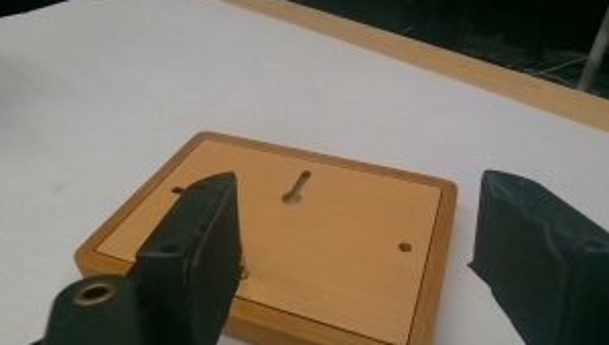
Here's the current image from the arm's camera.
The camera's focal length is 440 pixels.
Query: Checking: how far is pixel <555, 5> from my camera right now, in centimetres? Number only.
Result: 168.7
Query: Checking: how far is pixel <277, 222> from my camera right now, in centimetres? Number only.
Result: 23.0
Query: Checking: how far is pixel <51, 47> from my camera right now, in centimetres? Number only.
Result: 46.3
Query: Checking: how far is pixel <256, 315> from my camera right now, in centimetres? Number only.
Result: 18.7
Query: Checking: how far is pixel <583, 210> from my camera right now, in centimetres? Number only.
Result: 25.8
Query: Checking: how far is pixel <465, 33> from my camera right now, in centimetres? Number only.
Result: 185.2
